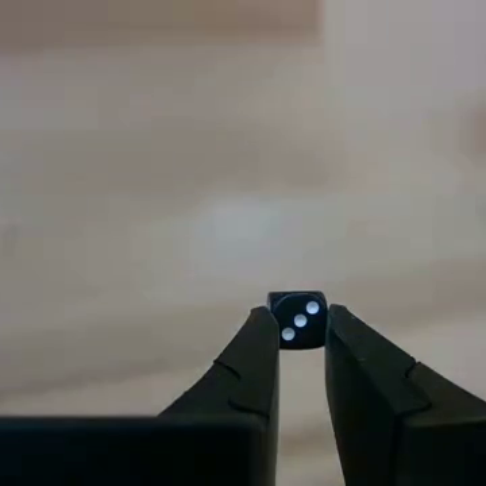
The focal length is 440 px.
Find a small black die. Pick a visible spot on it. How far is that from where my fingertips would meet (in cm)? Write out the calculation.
Where the fingertips would meet: at (303, 323), depth ≈ 11.0 cm
Small black die: at (300, 308), depth ≈ 10.2 cm
Forward = object depth - fingertip depth = 10.2 - 11.0 = -0.8 cm
Right of the fingertips ≈ -0.1 cm
Down from the fingertips ≈ -0.5 cm
Distance = sqrt(forward^2 + right^2 + down^2) = sqrt((-0.8)^2 + (-0.1)^2 + (-0.5)^2) = 0.9 cm
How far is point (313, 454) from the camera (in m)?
0.251
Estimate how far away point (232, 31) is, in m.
0.172
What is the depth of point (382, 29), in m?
0.187
